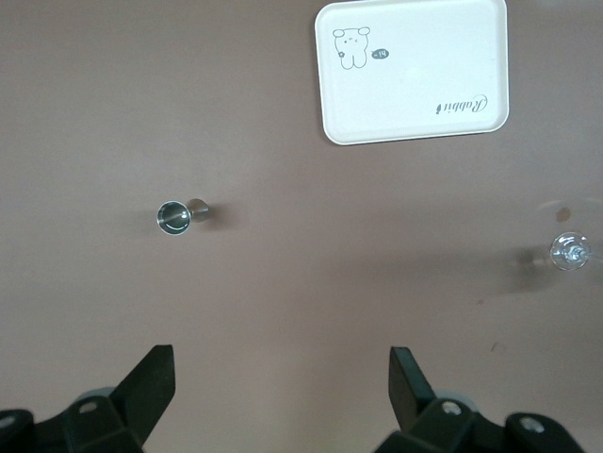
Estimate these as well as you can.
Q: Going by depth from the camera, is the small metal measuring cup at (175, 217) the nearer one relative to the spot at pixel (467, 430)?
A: No
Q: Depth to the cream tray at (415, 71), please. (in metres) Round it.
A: 0.59
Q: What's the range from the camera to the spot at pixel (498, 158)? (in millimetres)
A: 618
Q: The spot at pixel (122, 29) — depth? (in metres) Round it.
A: 0.58
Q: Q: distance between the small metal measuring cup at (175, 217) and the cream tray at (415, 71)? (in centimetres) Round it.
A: 45
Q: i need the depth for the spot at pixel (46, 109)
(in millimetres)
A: 597
